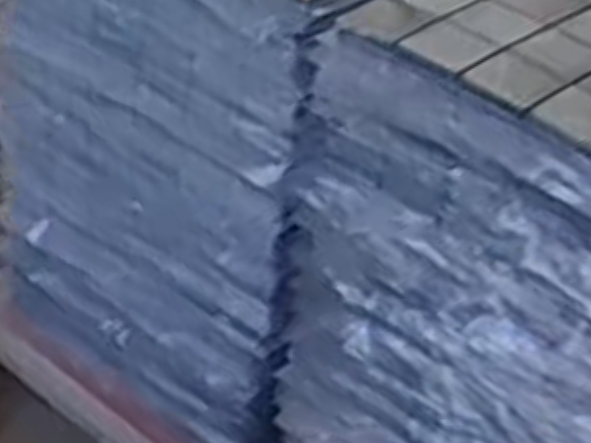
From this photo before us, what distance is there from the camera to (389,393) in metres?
1.09

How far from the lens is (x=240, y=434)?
1.28 meters

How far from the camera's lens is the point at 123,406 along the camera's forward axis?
140.1 cm

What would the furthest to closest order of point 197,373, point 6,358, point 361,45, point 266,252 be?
point 6,358
point 197,373
point 266,252
point 361,45

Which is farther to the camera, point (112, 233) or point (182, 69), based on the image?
point (112, 233)

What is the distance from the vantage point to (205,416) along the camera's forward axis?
1.32 metres

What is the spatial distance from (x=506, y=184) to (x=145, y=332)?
1.700 ft

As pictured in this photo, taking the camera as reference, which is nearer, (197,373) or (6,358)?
(197,373)

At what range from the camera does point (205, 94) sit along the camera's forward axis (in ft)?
3.85

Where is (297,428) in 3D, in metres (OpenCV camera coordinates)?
(0.002, 0.185, 1.215)

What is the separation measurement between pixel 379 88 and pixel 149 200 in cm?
31.8

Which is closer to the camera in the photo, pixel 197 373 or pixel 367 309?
pixel 367 309

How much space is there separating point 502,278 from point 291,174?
0.24 metres

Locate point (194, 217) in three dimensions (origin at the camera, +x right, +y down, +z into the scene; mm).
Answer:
(-92, -3, 1229)

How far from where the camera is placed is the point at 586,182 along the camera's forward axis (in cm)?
87.3

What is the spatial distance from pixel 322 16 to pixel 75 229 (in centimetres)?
40.6

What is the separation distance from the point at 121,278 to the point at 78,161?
0.12 m

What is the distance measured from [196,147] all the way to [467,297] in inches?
12.65

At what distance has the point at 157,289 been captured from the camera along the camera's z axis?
1.30 m

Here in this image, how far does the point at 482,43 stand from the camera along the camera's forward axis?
1.03 meters

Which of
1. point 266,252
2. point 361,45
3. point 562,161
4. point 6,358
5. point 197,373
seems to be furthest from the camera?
point 6,358

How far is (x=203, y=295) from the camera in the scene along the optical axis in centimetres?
125.7

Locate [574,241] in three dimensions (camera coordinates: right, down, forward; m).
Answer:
(0.178, 0.013, 0.887)
